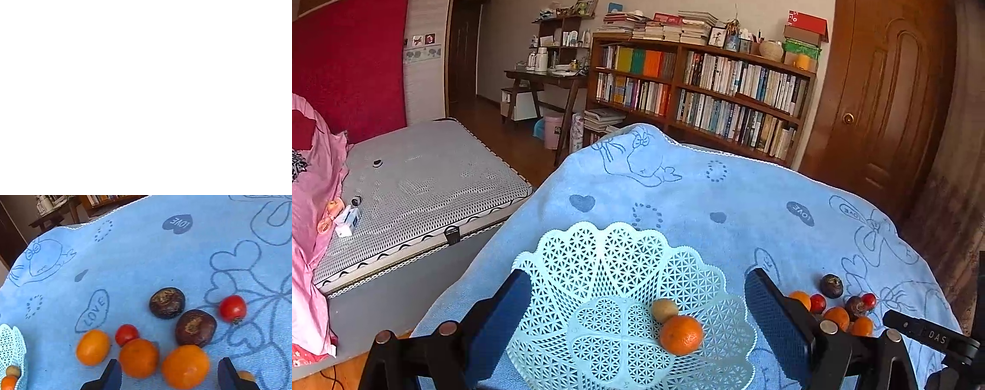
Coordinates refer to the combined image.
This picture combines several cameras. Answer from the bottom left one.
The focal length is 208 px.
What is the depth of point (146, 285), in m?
0.289
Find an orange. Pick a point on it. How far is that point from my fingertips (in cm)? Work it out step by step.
Where the fingertips would meet: pixel (171, 366), depth ~ 12.9 cm
Orange: pixel (185, 367), depth ~ 16.2 cm
Forward = object depth - fingertip depth = 16.2 - 12.9 = 3.3 cm
Right of the fingertips ~ 1.2 cm
Down from the fingertips ~ 1.0 cm
Distance = sqrt(forward**2 + right**2 + down**2) = sqrt(3.3**2 + 1.2**2 + 1.0**2) = 3.7 cm
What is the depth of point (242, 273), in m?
0.242
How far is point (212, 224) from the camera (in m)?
0.339
